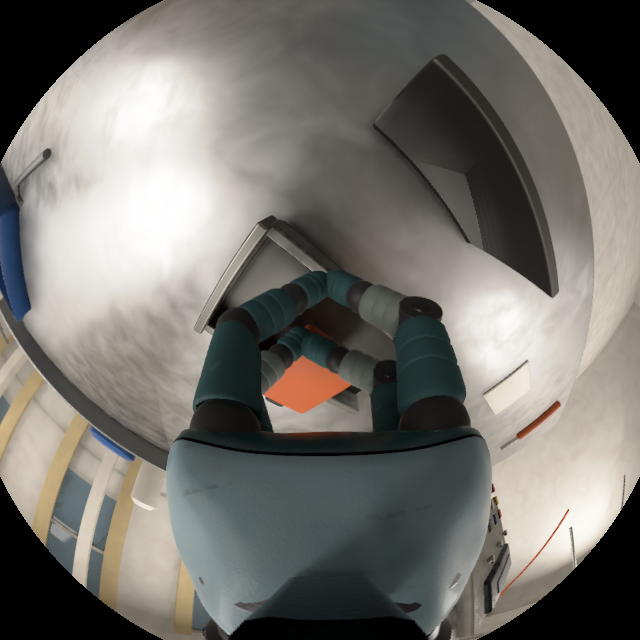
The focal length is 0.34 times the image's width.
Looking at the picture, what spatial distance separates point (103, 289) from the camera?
174 mm

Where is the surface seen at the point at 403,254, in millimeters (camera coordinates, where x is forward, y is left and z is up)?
(156, -66, 52)

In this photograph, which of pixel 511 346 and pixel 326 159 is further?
pixel 511 346

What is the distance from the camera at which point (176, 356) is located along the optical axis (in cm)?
23.1

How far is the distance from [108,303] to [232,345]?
28.4cm

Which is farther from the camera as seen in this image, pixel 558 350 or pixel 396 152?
pixel 558 350

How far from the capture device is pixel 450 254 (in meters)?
0.153

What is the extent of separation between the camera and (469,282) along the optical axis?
0.166m

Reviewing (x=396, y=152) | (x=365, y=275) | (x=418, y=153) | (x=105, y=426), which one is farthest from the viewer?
(x=105, y=426)

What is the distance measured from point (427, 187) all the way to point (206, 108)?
0.178 m

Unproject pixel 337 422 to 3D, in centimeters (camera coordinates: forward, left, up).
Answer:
(30.2, -2.7, -15.6)

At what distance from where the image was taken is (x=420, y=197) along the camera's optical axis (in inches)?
5.08

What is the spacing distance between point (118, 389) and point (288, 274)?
49.8 cm

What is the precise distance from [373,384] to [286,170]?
5.73 inches

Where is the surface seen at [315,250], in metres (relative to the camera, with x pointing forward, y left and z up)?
(0.137, 0.003, 0.046)

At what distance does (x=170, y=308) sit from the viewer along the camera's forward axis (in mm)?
189

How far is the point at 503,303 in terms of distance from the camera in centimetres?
17.6

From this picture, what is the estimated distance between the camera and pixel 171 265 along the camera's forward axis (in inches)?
6.39

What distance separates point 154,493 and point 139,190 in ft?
7.228

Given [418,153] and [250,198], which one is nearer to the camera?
[418,153]

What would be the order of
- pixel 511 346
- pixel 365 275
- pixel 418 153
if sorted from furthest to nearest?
pixel 511 346, pixel 365 275, pixel 418 153

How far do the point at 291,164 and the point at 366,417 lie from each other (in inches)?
12.54

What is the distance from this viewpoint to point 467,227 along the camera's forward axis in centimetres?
12.0
